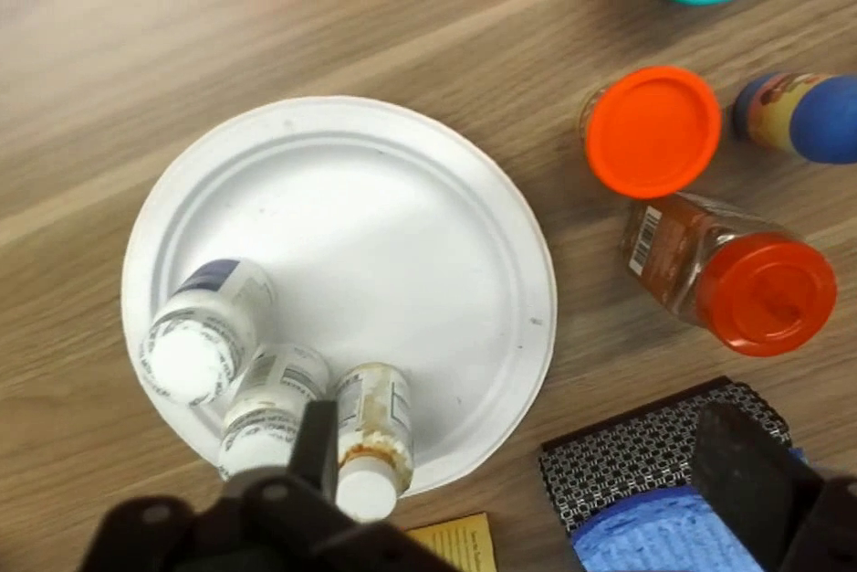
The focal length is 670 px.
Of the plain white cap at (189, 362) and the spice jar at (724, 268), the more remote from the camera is the plain white cap.
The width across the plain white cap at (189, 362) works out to 36 millimeters.
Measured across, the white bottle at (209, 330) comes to 41 millimeters.
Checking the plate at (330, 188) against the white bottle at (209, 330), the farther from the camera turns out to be the plate.
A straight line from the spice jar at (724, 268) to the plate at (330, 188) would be 181 millimeters long.
